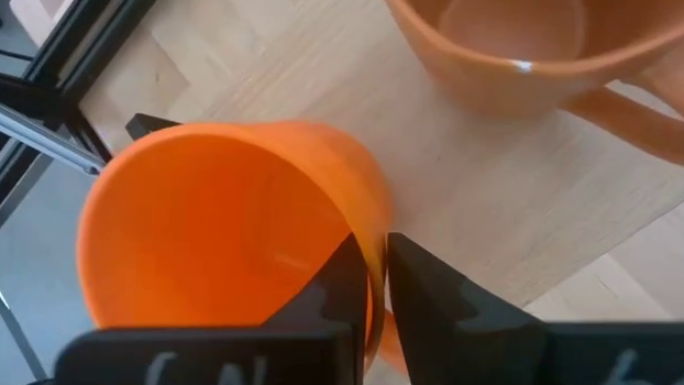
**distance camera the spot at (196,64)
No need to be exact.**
Approx. 40 centimetres.

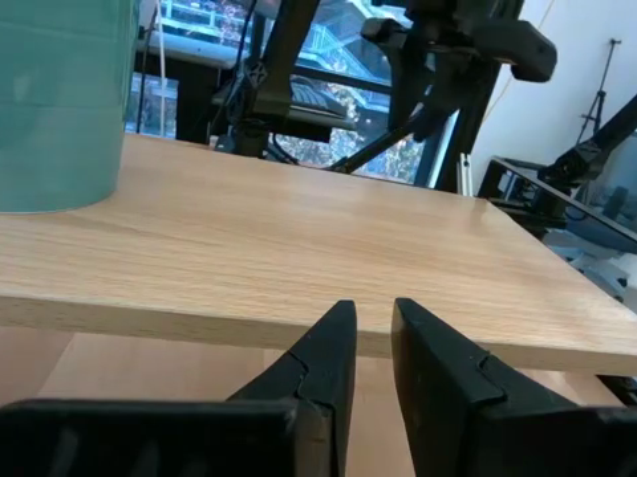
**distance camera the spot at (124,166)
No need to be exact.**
Approx. 25 centimetres.

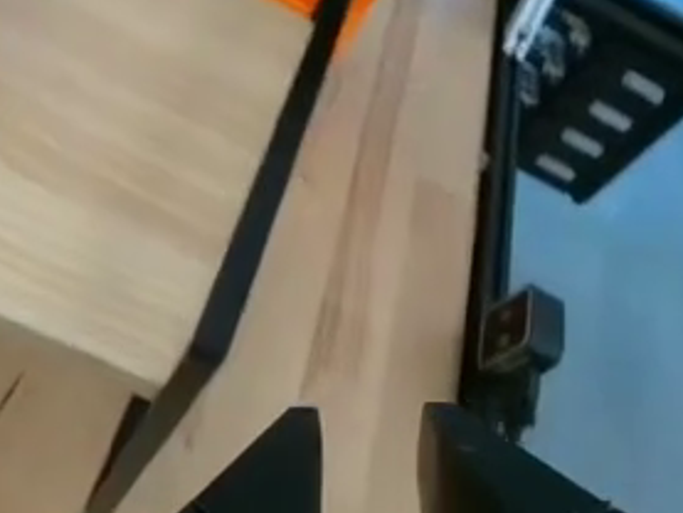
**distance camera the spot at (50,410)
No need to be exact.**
Approx. 36 centimetres.

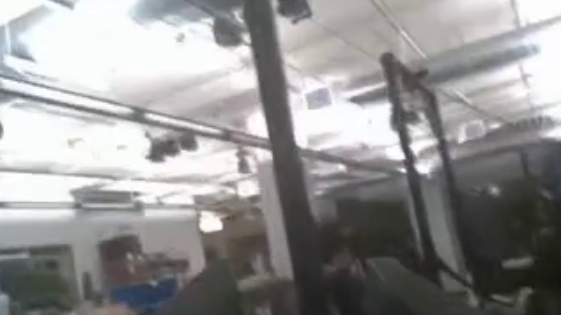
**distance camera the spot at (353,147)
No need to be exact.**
Approx. 281 centimetres.

